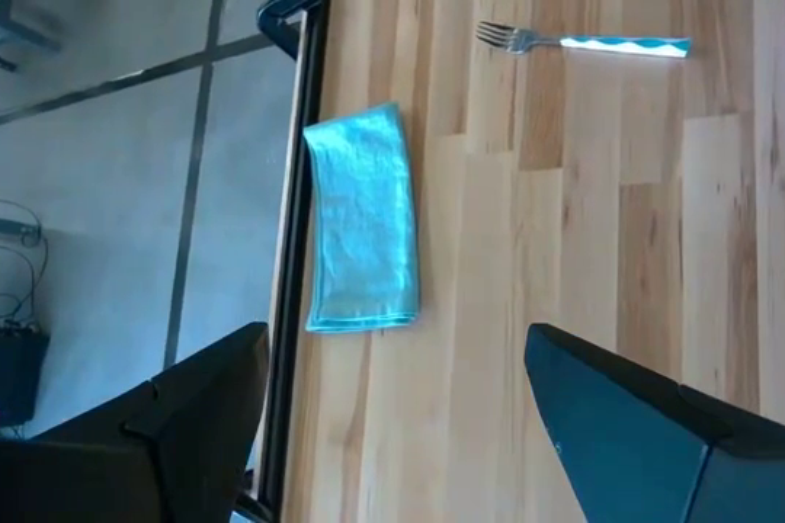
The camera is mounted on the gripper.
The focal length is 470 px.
How much approach distance remains between the fingertips and the fork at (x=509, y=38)?

40.4 cm.

Quick one: in the hand's frame, is the fork up or down from the tool line, and how far?

Up 10.8 cm.

How far must the arm move sideways so the gripper is aligned with the fork?

Right 12.7 cm.

